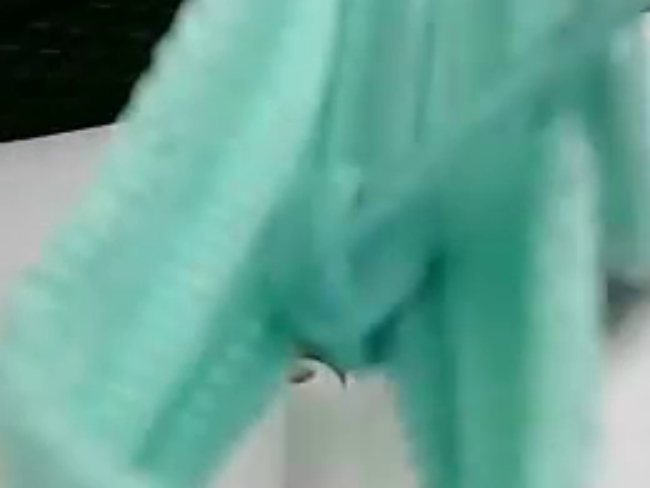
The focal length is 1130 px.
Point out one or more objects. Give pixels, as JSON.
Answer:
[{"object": "mint pouch", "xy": [386, 118]}]

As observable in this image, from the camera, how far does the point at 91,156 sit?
1.097 feet

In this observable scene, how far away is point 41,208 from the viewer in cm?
32.2

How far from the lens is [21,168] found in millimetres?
332

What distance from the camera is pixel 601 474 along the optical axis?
266mm
